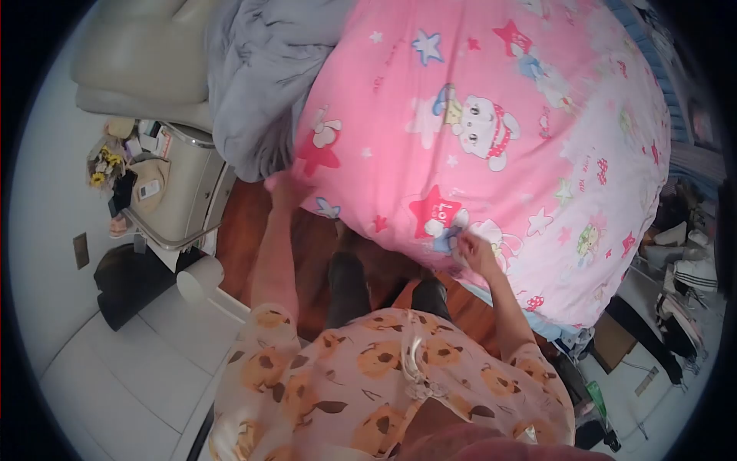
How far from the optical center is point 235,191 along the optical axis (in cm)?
100.1

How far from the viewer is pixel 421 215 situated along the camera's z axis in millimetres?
583

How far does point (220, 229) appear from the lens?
1102 mm

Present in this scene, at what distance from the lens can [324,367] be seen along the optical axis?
244 millimetres

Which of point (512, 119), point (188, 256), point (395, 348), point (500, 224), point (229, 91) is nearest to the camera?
point (395, 348)

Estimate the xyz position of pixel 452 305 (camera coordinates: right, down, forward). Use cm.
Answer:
(45.6, 37.2, 124.1)

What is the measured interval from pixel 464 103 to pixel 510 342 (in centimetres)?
54.6

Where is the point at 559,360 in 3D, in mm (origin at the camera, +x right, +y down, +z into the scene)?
(1694, 1097, 1418)

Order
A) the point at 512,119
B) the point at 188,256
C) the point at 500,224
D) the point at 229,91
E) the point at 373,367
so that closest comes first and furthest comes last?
the point at 373,367
the point at 229,91
the point at 512,119
the point at 500,224
the point at 188,256

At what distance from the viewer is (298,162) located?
54.0cm

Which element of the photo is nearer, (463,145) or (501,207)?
(463,145)

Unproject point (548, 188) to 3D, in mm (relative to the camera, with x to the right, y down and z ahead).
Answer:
(535, -154, 558)

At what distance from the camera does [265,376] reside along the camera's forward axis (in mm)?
186

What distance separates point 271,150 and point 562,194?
88.7 cm

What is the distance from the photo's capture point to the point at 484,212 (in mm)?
582

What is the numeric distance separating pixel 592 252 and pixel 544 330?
557mm

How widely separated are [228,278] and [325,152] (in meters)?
1.150

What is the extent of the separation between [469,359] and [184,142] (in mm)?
956

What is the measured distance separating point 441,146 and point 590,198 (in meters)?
0.604

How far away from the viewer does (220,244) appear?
45.10 inches

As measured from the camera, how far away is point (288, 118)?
53.4 cm

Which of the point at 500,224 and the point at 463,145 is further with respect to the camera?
the point at 500,224

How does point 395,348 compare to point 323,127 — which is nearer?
point 395,348
